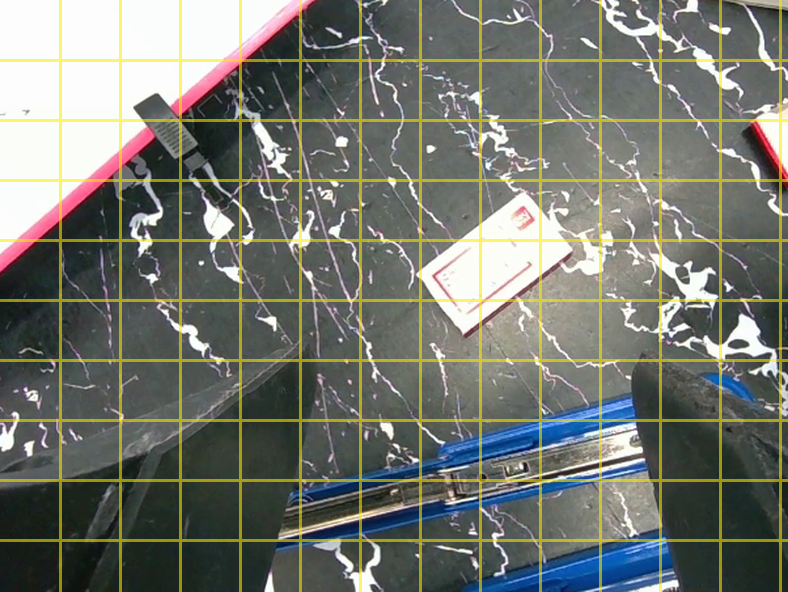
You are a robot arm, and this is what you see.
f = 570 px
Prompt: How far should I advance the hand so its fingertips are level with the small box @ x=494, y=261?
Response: 10.7 centimetres

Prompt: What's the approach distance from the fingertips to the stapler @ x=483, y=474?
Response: 1.5 centimetres

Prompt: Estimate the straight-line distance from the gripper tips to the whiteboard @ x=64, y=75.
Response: 23.1 centimetres

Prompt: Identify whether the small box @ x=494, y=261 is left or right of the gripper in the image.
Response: right

